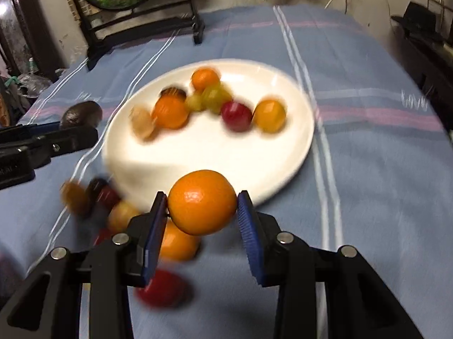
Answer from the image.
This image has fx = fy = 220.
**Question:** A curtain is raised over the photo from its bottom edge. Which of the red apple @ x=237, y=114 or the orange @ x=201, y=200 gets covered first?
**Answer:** the orange

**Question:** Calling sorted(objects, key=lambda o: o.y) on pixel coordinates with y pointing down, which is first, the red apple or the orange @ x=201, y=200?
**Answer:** the red apple

